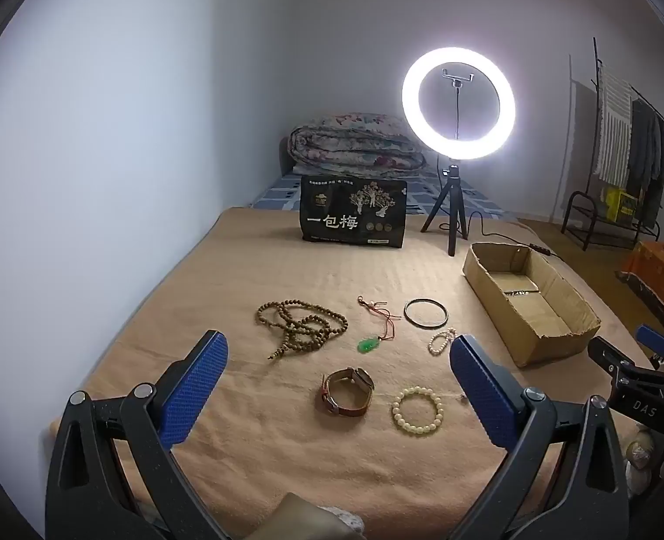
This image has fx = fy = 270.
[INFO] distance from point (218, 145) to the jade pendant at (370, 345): 647 mm
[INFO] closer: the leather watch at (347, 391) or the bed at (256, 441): The bed
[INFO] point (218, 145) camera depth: 642 mm
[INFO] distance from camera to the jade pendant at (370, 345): 348 mm
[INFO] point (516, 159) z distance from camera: 1587 mm
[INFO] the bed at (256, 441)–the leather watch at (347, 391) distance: 118 mm
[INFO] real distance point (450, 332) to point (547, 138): 2184 mm
